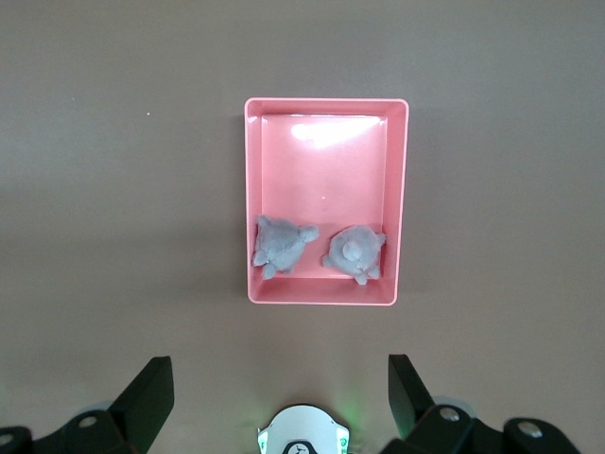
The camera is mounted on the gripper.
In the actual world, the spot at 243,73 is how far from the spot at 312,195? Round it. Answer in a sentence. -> Taking depth into account, the spot at 243,73 and the spot at 312,195 are 24 centimetres apart.
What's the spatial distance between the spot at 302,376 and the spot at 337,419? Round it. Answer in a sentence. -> Between the spot at 302,376 and the spot at 337,419, the distance is 12 centimetres.
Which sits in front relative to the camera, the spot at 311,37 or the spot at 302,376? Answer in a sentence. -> Looking at the spot at 311,37 and the spot at 302,376, the camera sits closer to the spot at 311,37.
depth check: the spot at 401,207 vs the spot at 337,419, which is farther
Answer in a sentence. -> Of the pair the spot at 401,207 and the spot at 337,419, the one farther out is the spot at 337,419.
